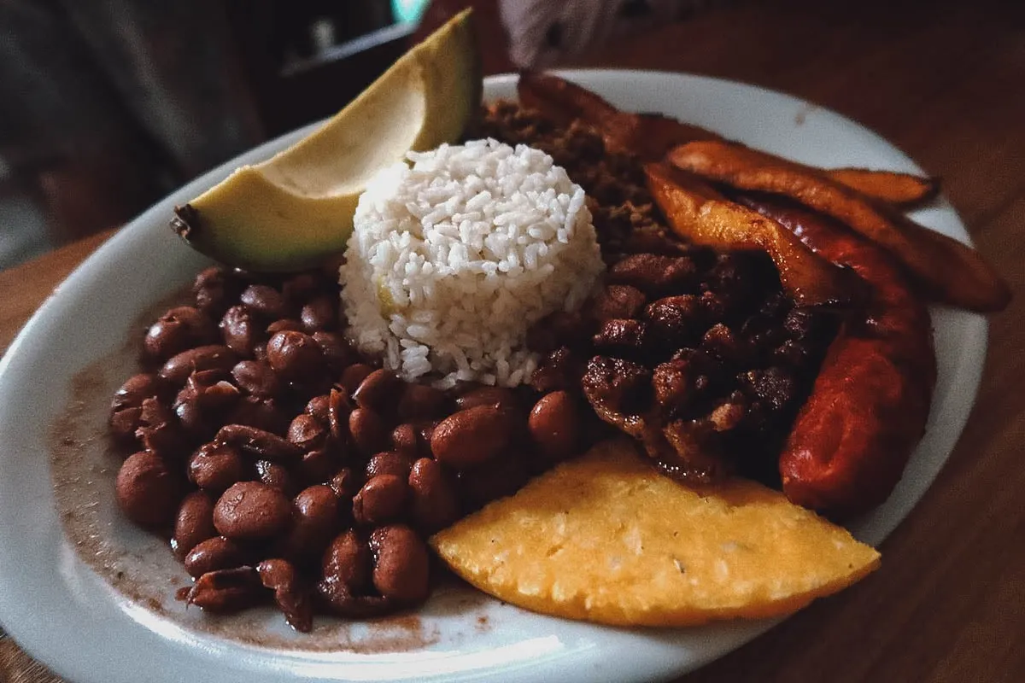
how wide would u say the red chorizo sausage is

I'd say 29 mm.

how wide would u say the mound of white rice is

I'd say 78 mm.

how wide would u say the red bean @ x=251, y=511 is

I'd say 14 mm.

